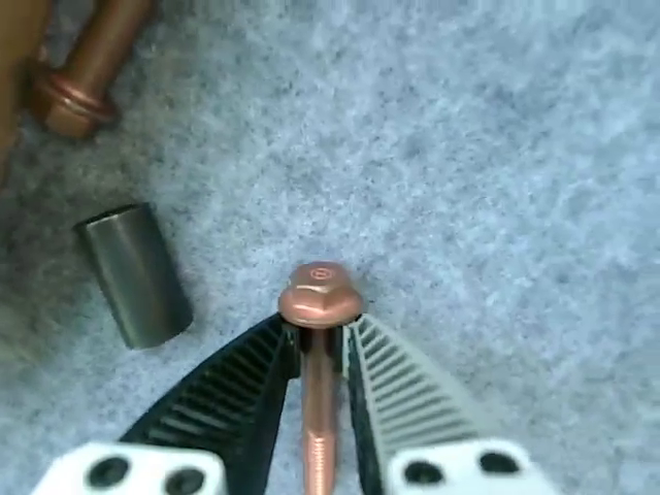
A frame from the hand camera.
Question: What size is the loose sleeve seen at (137,272) along its longest edge? In millimeters, please. Leave out the unit.
Answer: 33

Question: Give the depth of the loose sleeve seen at (137,272) relative to the camera. In millimeters, please. Leave out the unit.
Answer: 105

Question: Quick one: depth of the bolt seen at (321,297)? In millimeters, please. Leave out the unit.
Answer: 107

